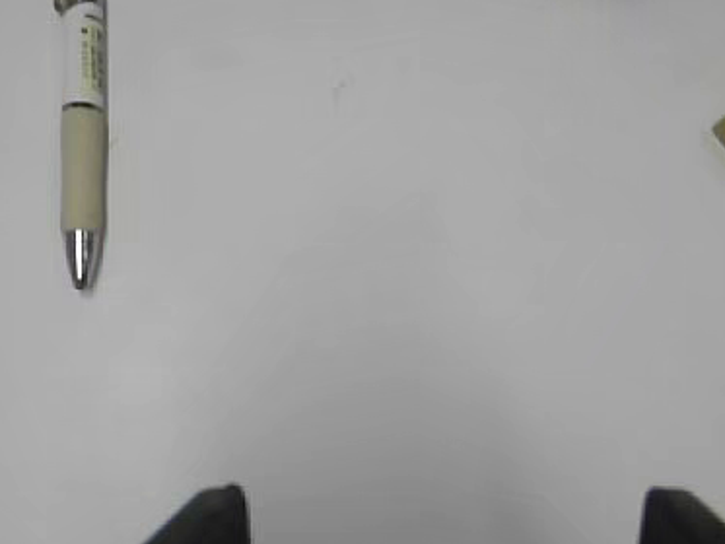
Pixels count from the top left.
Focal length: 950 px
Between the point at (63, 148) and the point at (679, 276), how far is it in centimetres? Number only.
19.3
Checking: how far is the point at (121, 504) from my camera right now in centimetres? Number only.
26.8
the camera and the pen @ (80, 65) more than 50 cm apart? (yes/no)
No
